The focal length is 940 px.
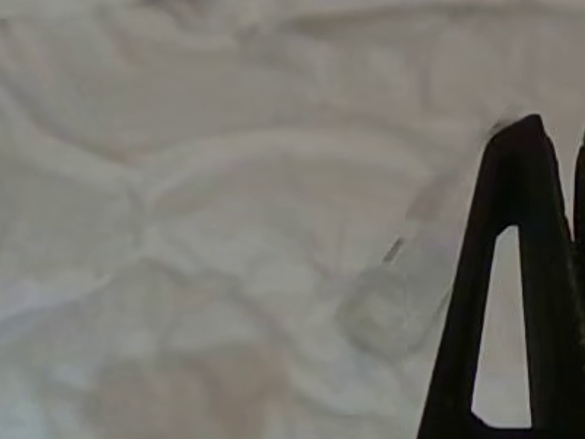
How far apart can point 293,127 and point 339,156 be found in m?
0.060

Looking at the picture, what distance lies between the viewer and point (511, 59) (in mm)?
845

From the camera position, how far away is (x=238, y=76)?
3.079ft

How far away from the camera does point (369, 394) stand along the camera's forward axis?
2.275 feet

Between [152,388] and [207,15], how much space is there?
1.378ft

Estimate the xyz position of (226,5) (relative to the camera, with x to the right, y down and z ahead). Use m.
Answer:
(-0.064, -0.220, 1.007)

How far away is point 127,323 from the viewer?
0.802 m

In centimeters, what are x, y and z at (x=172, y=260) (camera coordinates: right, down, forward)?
(-9.4, 3.3, 82.8)

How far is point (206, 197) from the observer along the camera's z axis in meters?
0.858

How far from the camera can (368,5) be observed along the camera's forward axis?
0.894 metres

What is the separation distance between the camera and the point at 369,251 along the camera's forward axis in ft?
2.511

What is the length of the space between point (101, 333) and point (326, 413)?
0.208 m

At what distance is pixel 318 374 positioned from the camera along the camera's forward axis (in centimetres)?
71.7

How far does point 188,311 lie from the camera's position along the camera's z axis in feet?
2.591

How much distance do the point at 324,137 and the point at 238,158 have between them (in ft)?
0.258

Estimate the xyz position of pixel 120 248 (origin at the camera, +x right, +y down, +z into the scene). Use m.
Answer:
(-0.140, 0.024, 0.854)

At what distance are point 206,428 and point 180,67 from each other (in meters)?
0.396
